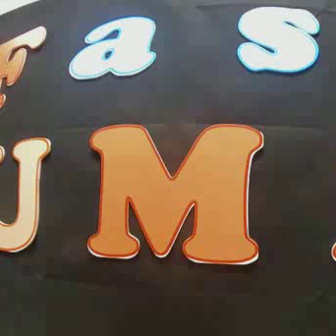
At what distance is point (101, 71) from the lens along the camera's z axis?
29.15 inches

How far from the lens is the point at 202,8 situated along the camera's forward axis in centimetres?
72.2

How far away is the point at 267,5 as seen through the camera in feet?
2.248

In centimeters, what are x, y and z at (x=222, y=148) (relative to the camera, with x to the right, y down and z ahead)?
(10.9, -4.8, 63.4)

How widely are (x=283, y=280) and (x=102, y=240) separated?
39.9cm

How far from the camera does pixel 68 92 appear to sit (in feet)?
2.458

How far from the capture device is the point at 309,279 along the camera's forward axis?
55.0 cm

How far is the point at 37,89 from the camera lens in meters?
0.774

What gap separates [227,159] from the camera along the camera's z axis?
2.059ft

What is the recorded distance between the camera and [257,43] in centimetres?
66.6

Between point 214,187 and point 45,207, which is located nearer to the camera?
point 214,187

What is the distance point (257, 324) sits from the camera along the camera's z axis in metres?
0.558

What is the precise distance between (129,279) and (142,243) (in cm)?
9.5

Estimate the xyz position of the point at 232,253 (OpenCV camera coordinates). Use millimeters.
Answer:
(127, 191, 594)

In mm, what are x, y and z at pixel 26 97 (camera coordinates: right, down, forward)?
(-385, -230, 773)

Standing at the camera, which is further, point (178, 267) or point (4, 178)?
point (4, 178)

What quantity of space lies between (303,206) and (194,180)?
23.1 centimetres

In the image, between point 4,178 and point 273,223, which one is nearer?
point 273,223

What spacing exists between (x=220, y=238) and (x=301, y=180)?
0.687 ft

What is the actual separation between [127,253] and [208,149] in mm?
298

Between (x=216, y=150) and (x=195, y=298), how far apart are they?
0.350 m
